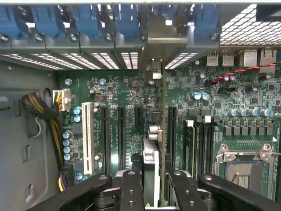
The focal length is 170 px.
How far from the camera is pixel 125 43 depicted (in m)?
0.102

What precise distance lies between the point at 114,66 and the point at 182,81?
8.6 centimetres

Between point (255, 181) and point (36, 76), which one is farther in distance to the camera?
point (255, 181)

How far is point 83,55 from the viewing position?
4.76 inches

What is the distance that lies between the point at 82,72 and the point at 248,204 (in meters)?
0.198

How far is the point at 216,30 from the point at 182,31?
0.067 feet

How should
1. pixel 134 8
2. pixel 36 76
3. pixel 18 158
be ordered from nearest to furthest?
pixel 134 8 → pixel 18 158 → pixel 36 76

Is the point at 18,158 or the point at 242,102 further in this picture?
the point at 242,102

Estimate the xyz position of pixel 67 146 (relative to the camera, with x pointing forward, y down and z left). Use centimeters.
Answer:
(21.1, 4.8, 8.9)

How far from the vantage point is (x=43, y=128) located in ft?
0.563

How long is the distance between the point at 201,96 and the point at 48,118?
0.558 feet

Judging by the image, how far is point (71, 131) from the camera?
0.215 meters

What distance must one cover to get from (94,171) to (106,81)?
11.4cm

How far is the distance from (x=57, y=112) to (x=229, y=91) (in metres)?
0.196

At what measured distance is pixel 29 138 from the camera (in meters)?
0.162

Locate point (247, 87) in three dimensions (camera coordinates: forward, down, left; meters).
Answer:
(0.213, -0.025, -0.134)

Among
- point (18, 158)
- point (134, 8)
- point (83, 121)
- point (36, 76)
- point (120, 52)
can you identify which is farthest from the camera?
point (83, 121)

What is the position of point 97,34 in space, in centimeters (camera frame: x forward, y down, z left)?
(9.5, -4.0, 2.4)

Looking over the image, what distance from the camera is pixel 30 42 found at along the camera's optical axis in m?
0.100

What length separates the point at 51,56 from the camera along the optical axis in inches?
4.94

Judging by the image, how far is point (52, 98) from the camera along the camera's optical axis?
203 millimetres

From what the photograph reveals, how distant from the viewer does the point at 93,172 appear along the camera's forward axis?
0.219m

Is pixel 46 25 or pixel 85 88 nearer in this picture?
pixel 46 25
